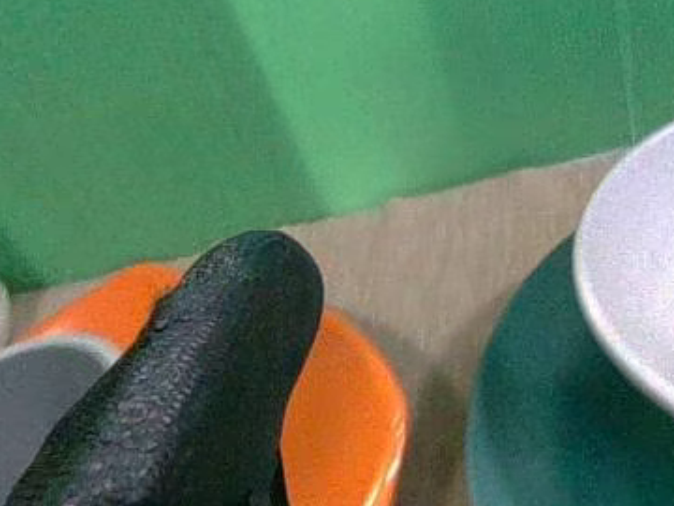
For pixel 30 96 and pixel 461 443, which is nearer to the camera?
pixel 461 443

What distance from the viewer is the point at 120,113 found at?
38.9cm

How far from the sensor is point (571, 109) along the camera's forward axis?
0.363 m

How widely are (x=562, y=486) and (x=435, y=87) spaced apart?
0.204 metres

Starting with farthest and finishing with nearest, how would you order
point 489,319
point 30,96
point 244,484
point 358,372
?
point 30,96 > point 489,319 > point 358,372 > point 244,484

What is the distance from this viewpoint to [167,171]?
40.9 centimetres

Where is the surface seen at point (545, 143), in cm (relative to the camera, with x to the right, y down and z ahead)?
(10.6, -5.6, 37.7)

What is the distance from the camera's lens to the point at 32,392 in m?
0.259

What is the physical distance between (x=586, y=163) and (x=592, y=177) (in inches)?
0.44

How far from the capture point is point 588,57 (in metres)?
0.344

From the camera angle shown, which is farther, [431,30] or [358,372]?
[431,30]

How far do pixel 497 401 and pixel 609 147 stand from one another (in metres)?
0.184

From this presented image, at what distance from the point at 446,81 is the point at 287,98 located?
0.257 feet

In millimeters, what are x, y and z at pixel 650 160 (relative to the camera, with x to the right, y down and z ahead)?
(110, -32, 255)

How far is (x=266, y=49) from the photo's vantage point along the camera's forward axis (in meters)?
0.360

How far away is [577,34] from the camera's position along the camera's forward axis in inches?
13.29

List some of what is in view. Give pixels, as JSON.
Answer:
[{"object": "orange dish", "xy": [341, 454]}]

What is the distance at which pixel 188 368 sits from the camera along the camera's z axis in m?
0.072
